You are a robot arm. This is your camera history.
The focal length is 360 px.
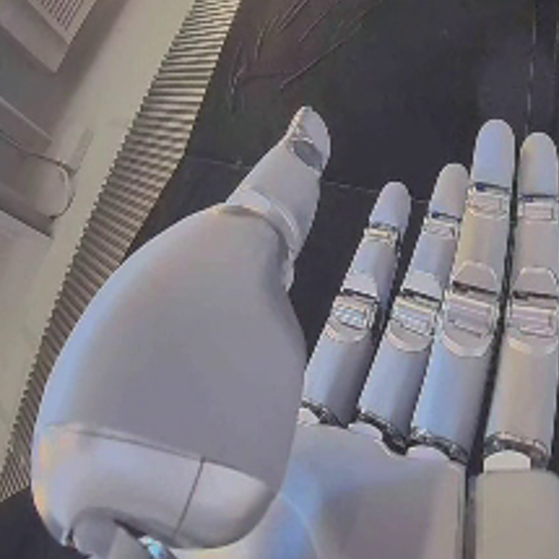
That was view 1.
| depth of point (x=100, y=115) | 1.94 meters |
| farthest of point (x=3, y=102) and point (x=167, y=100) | Point (x=3, y=102) |
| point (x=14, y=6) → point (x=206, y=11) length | 1.37 meters |
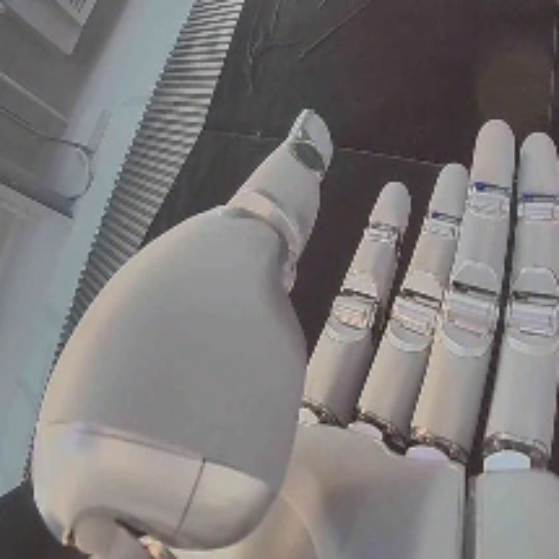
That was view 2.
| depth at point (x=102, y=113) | 1.96 meters |
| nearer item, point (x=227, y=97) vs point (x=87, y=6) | Point (x=227, y=97) |
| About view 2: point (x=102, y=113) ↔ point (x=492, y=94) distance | 2.13 meters |
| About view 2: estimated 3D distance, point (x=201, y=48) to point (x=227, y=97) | 0.41 meters |
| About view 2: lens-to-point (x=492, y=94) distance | 0.68 meters |
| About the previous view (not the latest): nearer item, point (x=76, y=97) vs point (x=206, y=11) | Point (x=206, y=11) |
